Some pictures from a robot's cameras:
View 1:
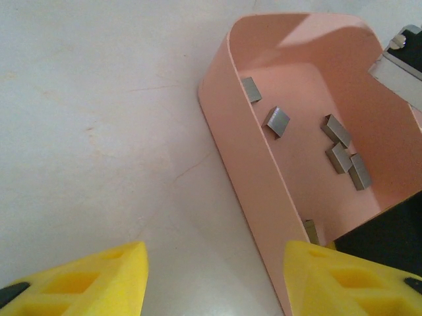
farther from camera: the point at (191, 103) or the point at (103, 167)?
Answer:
the point at (191, 103)
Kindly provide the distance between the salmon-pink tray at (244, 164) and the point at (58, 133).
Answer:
82 mm
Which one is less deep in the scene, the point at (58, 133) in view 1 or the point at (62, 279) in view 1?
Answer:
the point at (62, 279) in view 1
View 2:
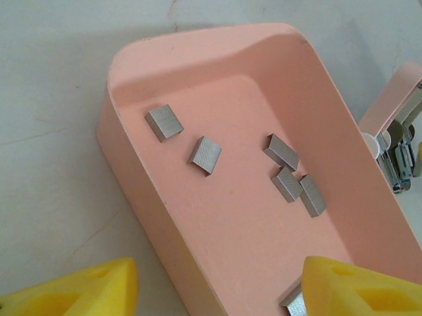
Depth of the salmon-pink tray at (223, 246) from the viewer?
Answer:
148 mm
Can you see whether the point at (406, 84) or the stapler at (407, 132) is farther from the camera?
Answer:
the stapler at (407, 132)
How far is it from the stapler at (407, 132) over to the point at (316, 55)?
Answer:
134 mm
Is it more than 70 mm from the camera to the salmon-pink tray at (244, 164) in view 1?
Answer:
yes
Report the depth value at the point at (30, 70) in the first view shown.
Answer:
108 mm
